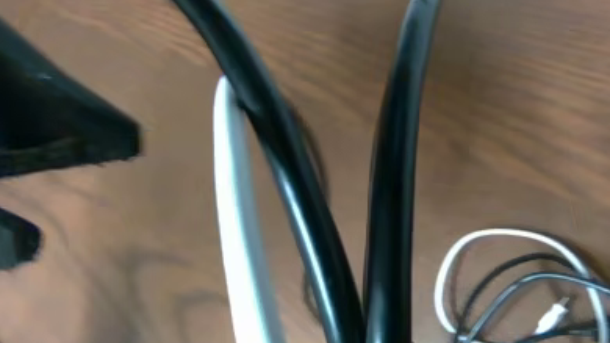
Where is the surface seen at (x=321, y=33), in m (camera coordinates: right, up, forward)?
(0.017, 0.130, 0.497)

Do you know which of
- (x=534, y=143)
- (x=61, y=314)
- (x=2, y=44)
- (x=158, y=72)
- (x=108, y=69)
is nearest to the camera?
(x=2, y=44)

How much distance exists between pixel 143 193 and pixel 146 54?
0.616 feet

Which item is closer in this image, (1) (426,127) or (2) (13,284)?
(1) (426,127)

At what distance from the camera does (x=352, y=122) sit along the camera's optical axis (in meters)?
0.438

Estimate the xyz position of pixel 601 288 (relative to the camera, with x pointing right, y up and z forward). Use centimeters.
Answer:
(17.8, -7.0, 28.3)

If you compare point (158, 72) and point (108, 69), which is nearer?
point (158, 72)

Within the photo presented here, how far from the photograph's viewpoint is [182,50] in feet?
1.995

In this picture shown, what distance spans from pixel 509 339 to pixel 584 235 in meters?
0.082

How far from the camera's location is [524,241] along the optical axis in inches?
12.69

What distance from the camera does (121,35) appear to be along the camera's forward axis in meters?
0.692

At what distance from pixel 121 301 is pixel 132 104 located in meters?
0.233

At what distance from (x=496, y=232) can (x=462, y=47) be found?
0.516 feet

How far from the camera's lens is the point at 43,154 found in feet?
0.709

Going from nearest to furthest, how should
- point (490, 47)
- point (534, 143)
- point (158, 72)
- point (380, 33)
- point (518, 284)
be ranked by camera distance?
point (518, 284) → point (534, 143) → point (490, 47) → point (380, 33) → point (158, 72)

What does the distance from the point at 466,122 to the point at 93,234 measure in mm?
416

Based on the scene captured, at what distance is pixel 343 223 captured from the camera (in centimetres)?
40.6

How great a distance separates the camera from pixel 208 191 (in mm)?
502

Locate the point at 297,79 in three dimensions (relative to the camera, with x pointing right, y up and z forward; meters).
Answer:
(-0.005, 0.086, 0.492)

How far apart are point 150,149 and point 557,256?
1.404 ft

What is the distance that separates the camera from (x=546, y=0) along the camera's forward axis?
379 mm

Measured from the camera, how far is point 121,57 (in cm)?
67.2

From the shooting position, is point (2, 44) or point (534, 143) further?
point (534, 143)
